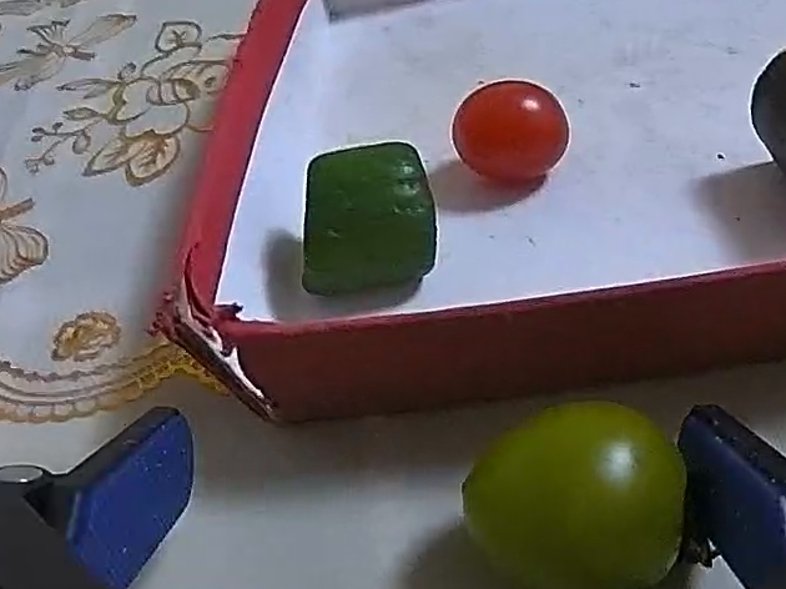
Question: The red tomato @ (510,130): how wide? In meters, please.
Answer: 0.028 m

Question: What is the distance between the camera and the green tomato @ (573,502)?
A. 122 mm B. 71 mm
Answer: A

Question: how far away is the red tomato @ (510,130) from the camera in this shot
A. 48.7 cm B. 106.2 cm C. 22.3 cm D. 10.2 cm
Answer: C

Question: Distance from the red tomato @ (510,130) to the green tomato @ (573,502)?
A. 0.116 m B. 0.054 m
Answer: A

